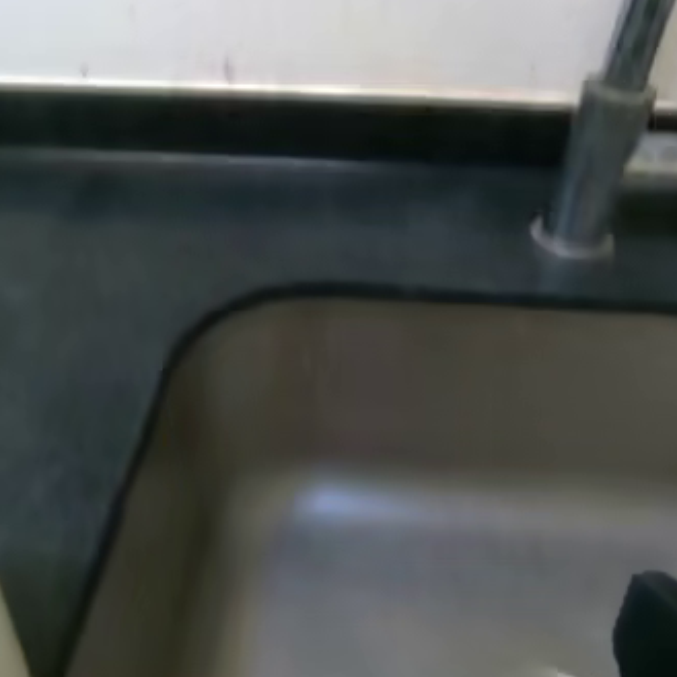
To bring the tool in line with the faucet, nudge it right.
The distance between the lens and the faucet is 345 mm.
